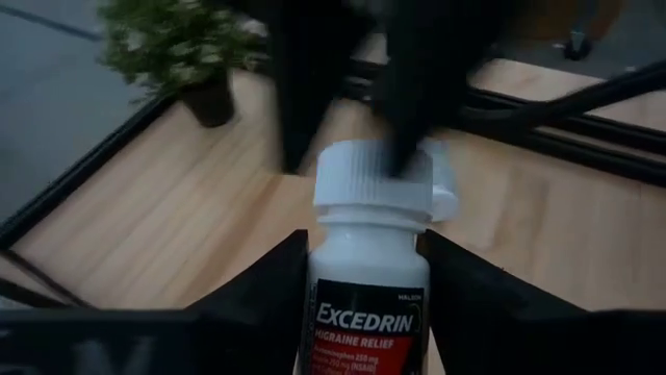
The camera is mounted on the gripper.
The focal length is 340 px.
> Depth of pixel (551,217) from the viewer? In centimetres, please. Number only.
38.9
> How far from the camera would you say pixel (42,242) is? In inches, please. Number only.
16.7
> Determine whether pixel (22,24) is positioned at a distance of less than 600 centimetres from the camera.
yes
